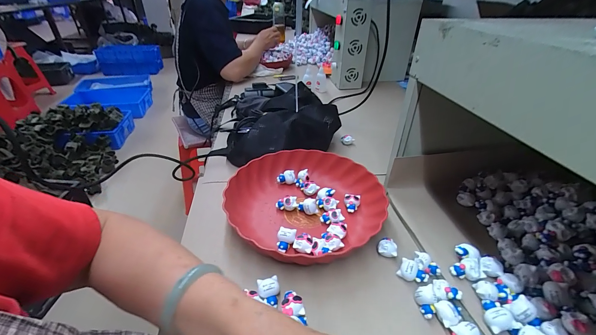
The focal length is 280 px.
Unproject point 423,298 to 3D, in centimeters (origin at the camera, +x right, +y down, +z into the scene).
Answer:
(14.4, 15.2, 31.8)

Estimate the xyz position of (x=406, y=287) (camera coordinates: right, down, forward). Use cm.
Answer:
(13.7, 15.1, 34.8)

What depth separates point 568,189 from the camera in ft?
1.365

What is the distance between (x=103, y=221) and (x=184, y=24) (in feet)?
3.307

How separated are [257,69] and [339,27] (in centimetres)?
36.5

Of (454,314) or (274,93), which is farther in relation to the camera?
(274,93)

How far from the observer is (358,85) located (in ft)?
3.538

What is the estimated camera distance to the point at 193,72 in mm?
1101

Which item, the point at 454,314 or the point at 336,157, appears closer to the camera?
the point at 454,314

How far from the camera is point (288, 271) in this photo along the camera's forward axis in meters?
0.372

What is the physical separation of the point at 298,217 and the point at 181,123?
45.01 inches

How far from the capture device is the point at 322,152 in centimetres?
52.4

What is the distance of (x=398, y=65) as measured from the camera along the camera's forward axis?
1.019 m

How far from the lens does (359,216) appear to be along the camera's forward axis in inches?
17.61

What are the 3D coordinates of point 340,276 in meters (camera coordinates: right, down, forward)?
(0.056, 0.143, 0.362)

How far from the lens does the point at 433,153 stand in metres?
0.457

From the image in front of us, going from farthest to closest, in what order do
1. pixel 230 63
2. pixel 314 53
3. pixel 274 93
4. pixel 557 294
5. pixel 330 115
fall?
pixel 314 53, pixel 230 63, pixel 274 93, pixel 330 115, pixel 557 294

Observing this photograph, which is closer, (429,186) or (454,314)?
(454,314)

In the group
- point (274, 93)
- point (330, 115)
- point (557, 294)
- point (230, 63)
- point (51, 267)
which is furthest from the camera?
point (230, 63)

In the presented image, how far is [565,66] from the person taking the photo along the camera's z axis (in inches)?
14.99

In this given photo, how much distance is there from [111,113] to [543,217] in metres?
2.641

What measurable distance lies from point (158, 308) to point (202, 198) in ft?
0.932

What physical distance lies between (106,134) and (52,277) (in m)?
2.238
